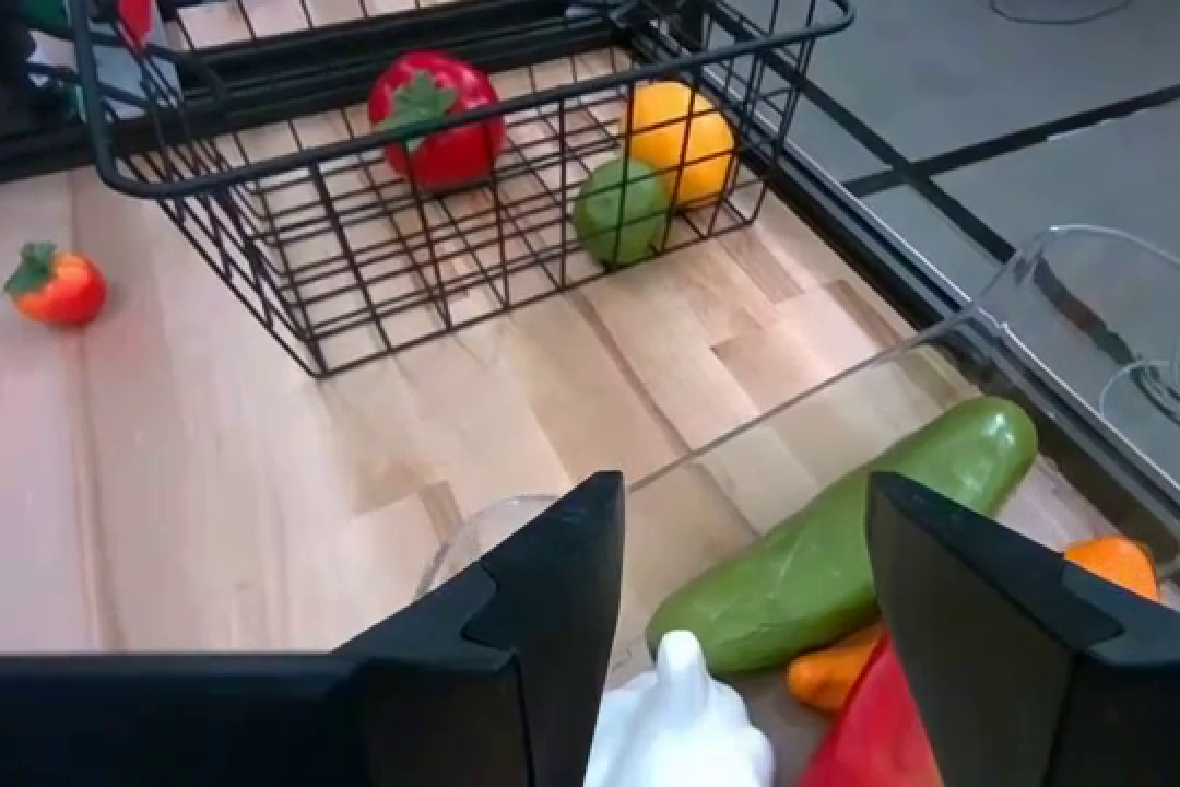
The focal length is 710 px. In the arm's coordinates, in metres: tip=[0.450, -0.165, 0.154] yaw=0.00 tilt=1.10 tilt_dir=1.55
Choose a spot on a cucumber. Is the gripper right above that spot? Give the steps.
Cucumber: at (783, 597)
Going straight down, the gripper lands at: (722, 720)
Error right in the image ~ 0.020 m
Error up in the image ~ 0.040 m
Image right, in the arm's axes = (cos(yaw), sin(yaw)) = (cos(0.00), sin(0.00)) = (1.000, 0.000)
Image up, in the arm's axes = (-sin(yaw), cos(yaw)) = (0.000, 1.000)
Move = error right * image right + error up * image up = 0.020 * (1.000, 0.000) + 0.040 * (0.000, 1.000) = (0.020, 0.040) m
New position = tip + move = (0.450, -0.165) + (0.020, 0.040) = (0.470, -0.125) m
Distance to move = sqrt(0.020**2 + 0.040**2) = 0.045 m
Lined up (within 0.02 m)? 0.045 >= 0.02, so no
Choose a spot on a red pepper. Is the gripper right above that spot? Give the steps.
Red pepper: at (877, 753)
Going straight down, the gripper lands at: (722, 720)
Error right in the image ~ 0.040 m
Error up in the image ~ -0.006 m
Image right, in the arm's axes = (cos(yaw), sin(yaw)) = (cos(0.00), sin(0.00)) = (1.000, 0.000)
Image up, in the arm's axes = (-sin(yaw), cos(yaw)) = (0.000, 1.000)
Move = error right * image right + error up * image up = 0.040 * (1.000, 0.000) + (-0.006) * (0.000, 1.000) = (0.040, -0.006) m
New position = tip + move = (0.450, -0.165) + (0.040, -0.006) = (0.490, -0.171) m
Distance to move = sqrt(0.040**2 + (-0.006)**2) = 0.040 m
Lined up (within 0.02 m)? 0.040 >= 0.02, so no
